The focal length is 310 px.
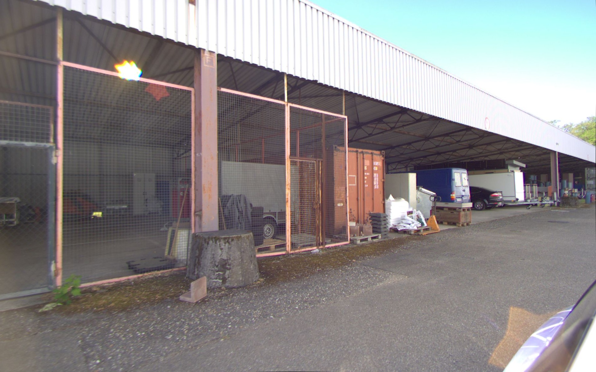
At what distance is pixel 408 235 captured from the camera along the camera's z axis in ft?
30.0

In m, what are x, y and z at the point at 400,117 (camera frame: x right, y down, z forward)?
(5.26, -3.11, 15.21)

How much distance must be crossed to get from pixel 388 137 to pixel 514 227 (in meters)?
11.9

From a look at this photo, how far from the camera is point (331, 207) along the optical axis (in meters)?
8.66

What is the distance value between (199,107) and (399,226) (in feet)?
23.1

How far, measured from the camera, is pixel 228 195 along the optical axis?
6482 mm

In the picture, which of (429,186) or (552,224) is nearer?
(552,224)

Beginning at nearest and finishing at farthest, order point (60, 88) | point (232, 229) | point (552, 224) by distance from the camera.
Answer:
point (60, 88), point (232, 229), point (552, 224)

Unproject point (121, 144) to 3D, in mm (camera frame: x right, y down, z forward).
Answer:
(-9699, -2055, 17332)

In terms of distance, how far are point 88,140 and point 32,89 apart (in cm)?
615

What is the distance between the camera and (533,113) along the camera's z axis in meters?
18.1

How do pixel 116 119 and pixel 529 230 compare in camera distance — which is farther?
pixel 116 119

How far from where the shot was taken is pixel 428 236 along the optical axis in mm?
8870

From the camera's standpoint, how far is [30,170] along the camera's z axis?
48.9 feet

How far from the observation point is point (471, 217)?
13985 millimetres

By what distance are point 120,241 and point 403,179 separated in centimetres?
991

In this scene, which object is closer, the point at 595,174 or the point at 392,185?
the point at 392,185

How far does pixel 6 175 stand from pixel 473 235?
19.4 m

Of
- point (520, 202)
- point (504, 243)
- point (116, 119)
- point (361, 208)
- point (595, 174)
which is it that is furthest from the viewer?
point (595, 174)

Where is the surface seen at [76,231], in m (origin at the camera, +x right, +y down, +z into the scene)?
(-7.50, 1.62, 10.63)

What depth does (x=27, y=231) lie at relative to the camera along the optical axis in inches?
417

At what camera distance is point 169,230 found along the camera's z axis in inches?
237

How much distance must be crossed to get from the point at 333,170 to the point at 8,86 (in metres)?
11.1
